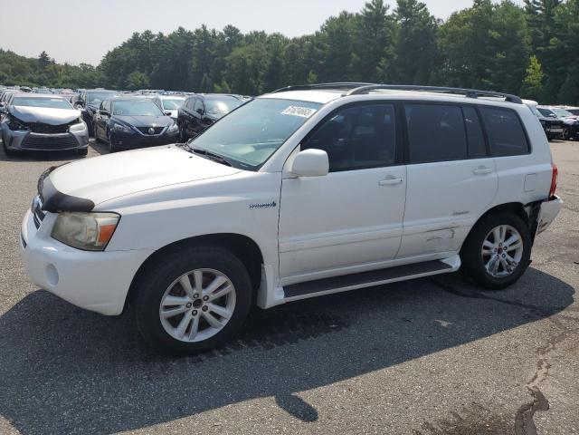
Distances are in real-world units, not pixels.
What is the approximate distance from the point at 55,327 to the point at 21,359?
0.48m

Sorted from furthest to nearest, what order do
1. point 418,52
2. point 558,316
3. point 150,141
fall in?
point 418,52
point 150,141
point 558,316

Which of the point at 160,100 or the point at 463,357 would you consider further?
the point at 160,100

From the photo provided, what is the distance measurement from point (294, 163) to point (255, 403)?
5.02ft

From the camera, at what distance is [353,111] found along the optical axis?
13.9 feet

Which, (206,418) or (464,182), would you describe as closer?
(206,418)

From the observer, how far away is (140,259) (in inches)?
132

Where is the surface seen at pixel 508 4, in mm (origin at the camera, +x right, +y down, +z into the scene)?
(25353, -24621, 63781)

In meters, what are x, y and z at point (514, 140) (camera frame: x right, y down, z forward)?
(2.06, -0.71, 5.05)

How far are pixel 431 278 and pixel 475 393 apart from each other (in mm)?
2080

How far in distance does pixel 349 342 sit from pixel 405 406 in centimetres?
83

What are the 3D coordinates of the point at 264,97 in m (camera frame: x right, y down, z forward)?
(-0.23, -1.09, 5.02)

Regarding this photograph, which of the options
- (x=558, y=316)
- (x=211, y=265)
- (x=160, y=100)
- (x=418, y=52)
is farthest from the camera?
(x=418, y=52)

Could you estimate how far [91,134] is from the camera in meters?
19.0

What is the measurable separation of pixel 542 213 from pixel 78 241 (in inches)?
161

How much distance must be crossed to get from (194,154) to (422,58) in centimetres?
7499

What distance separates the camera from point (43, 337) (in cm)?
381

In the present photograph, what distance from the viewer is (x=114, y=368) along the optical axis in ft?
11.4

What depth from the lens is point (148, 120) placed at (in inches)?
563

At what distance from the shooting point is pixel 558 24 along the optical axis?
5466cm

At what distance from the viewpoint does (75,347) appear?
371 centimetres

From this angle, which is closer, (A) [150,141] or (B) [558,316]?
(B) [558,316]

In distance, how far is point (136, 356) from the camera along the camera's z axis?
3635 mm
